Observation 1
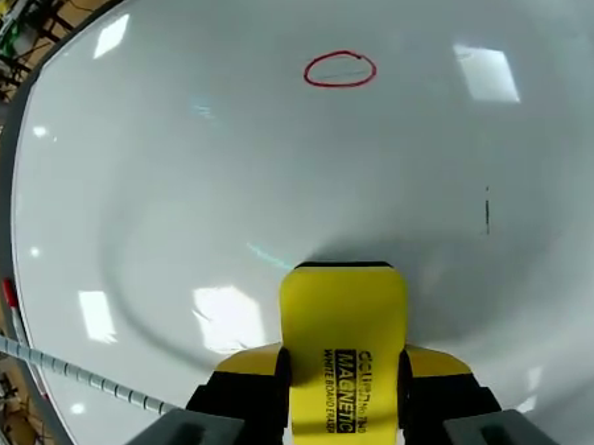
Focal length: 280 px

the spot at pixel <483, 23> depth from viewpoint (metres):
0.11
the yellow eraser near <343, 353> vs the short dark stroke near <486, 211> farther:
short dark stroke
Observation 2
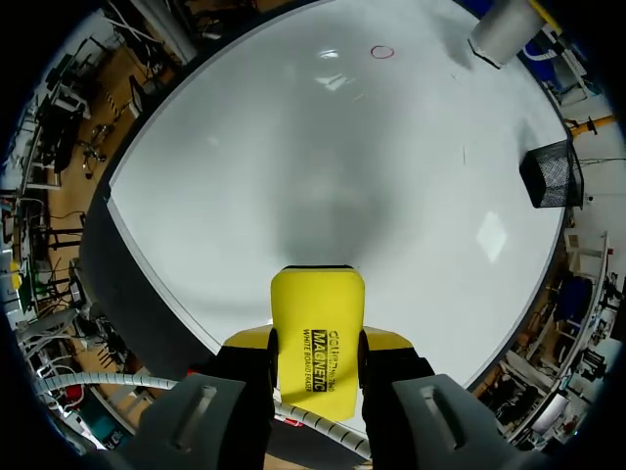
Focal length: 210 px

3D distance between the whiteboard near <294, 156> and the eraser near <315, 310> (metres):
0.13
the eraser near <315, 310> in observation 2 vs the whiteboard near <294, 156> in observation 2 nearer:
eraser
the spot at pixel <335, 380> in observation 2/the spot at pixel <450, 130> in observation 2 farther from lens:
spot at pixel <450, 130> in observation 2
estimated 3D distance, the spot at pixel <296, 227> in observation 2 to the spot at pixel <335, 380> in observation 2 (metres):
0.12
